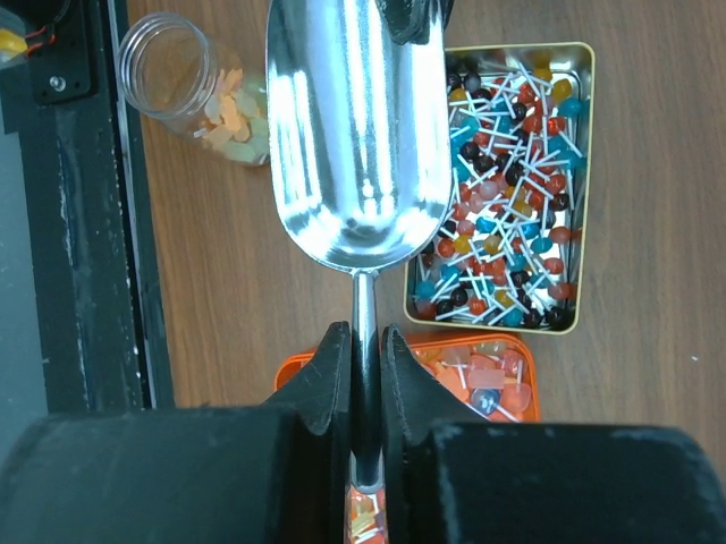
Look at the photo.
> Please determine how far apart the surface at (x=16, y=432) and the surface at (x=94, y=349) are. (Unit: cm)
From the surface at (x=16, y=432) to the surface at (x=94, y=349) it is 13 centimetres.
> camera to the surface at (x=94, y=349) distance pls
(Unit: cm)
The surface at (x=94, y=349) sits 43 centimetres from the camera.
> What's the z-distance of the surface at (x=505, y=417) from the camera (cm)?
From where the picture was taken, the surface at (x=505, y=417) is about 34 centimetres away.
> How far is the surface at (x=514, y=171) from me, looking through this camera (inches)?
Relative to the camera, the surface at (x=514, y=171) sits at a depth of 13 inches.
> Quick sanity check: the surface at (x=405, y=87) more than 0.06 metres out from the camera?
Yes.
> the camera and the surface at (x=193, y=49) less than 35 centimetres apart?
Yes.
